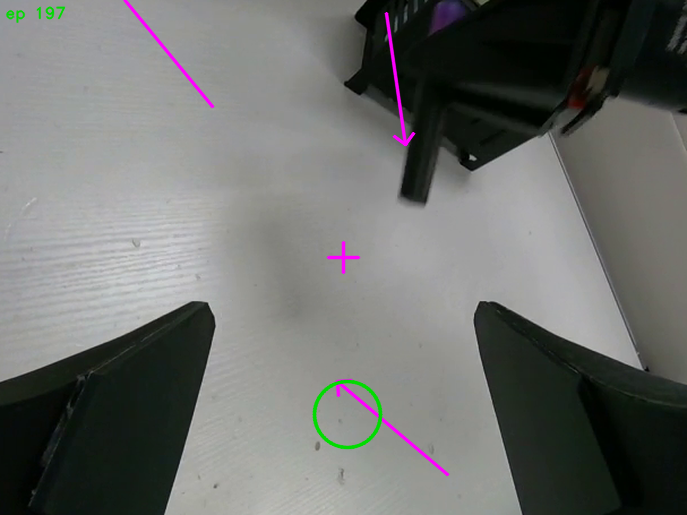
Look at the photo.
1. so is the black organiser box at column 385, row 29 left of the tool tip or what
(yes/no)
no
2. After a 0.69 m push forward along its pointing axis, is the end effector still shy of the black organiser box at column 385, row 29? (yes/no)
no
